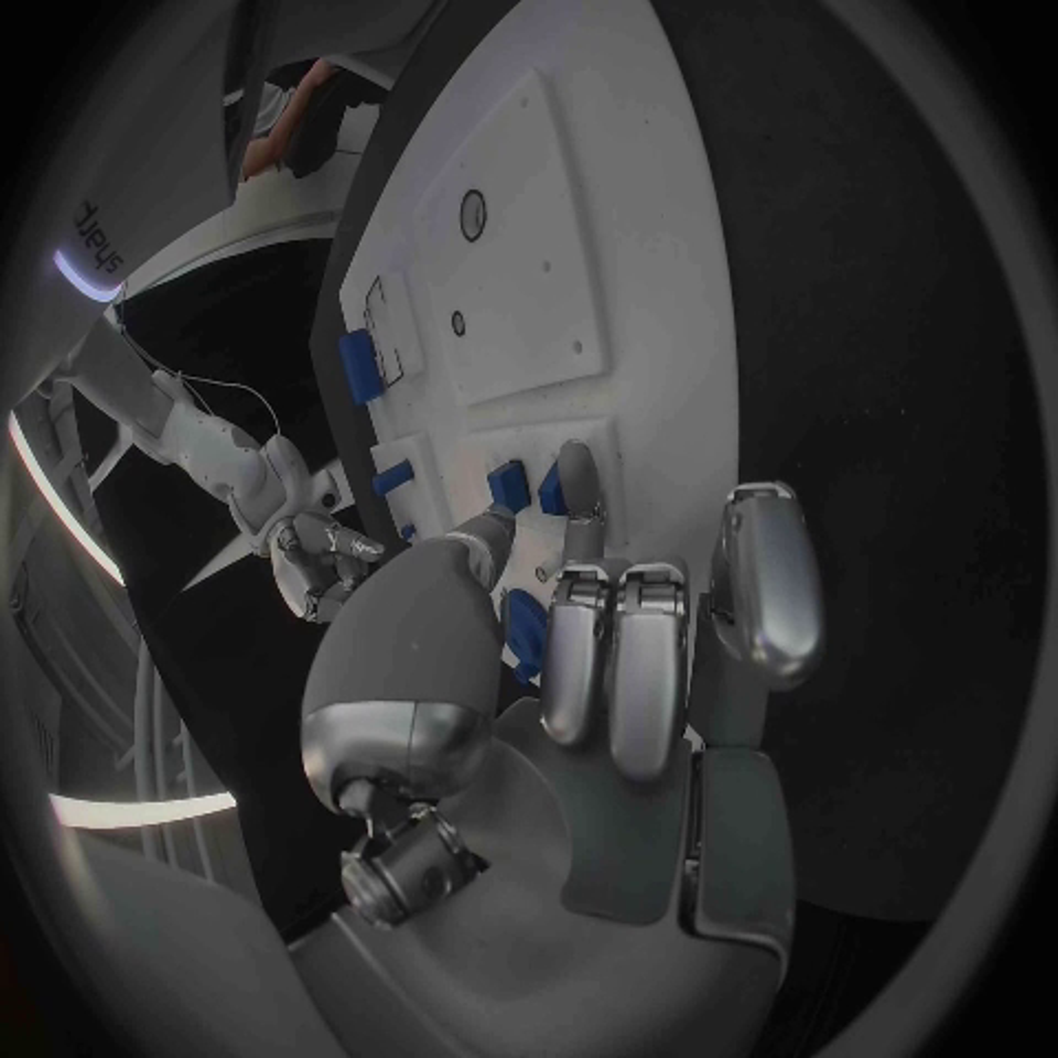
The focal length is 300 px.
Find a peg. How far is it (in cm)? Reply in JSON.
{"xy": [501, 488], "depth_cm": 15.3}
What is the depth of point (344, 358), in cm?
24.0
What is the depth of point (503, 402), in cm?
16.3
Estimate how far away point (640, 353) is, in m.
0.10
